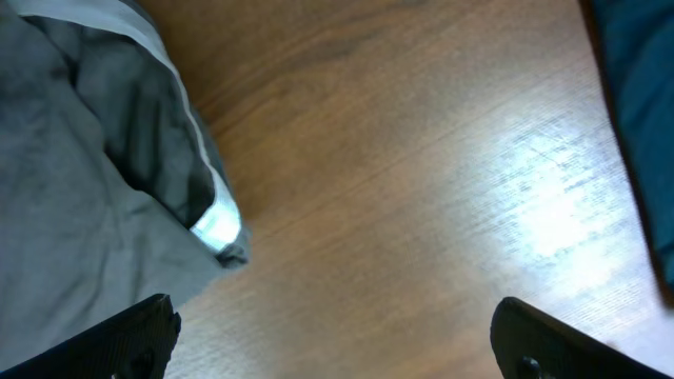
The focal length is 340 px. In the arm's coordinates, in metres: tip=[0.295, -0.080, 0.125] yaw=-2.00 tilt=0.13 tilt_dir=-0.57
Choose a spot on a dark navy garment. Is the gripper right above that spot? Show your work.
Dark navy garment: pixel (635, 21)
Going straight down, the gripper lands at: (331, 180)
Gap right in the image ≈ 0.173 m
Gap up in the image ≈ 0.096 m
Image right, in the arm's axes = (cos(yaw), sin(yaw)) = (cos(-2.00), sin(-2.00)) = (-0.416, -0.909)
Image up, in the arm's axes = (-sin(yaw), cos(yaw)) = (0.909, -0.416)
Move = gap right * image right + gap up * image up = 0.173 * (-0.416, -0.909) + 0.096 * (0.909, -0.416) = (0.015, -0.197) m
New position = tip + move = (0.295, -0.080) + (0.015, -0.197) = (0.310, -0.277) m
Distance to move = sqrt(0.015^2 + (-0.197)^2) = 0.198 m
Lined up (within 0.02 m)? 0.198 >= 0.02, so no
